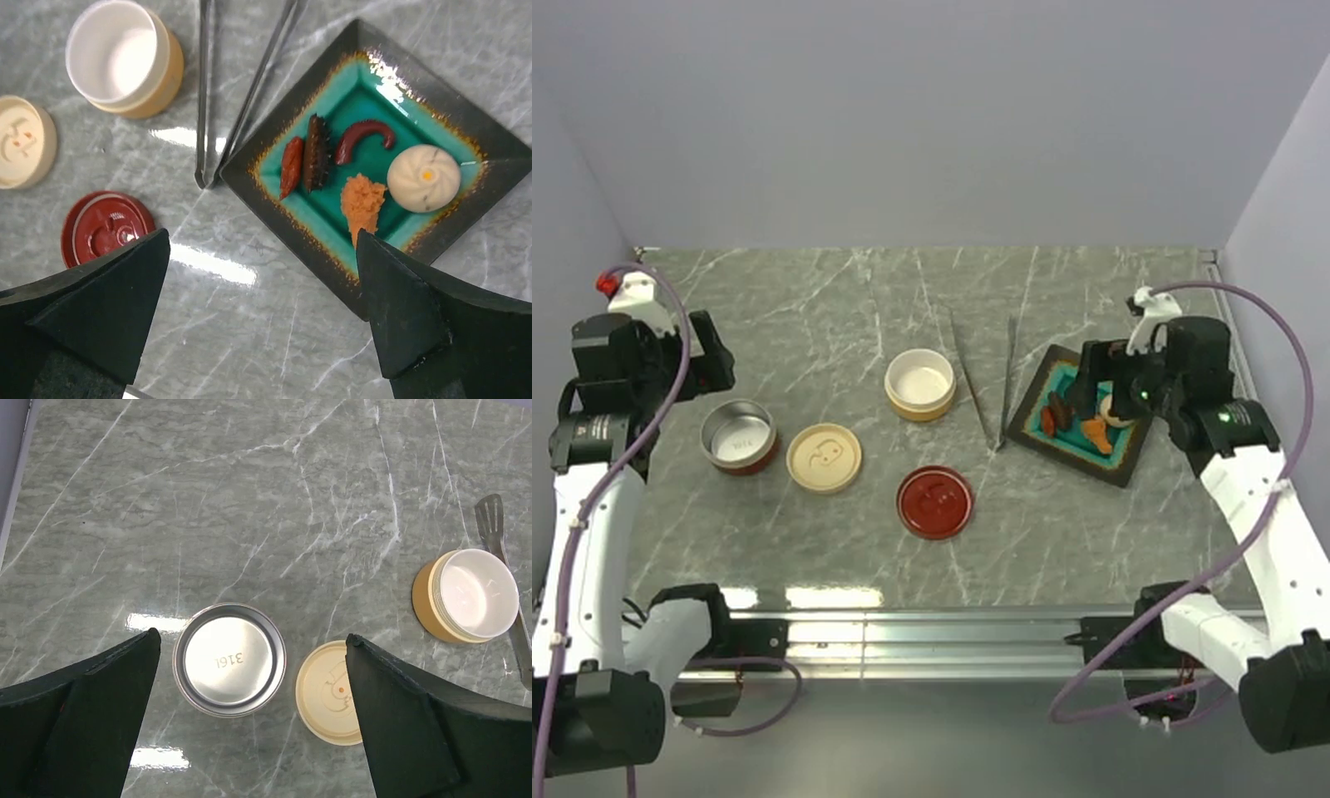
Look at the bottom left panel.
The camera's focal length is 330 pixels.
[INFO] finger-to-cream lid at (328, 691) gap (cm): 26.1
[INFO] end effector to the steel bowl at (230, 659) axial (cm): 9.8
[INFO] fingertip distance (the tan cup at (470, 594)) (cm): 39.3
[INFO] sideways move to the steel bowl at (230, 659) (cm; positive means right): -3.3
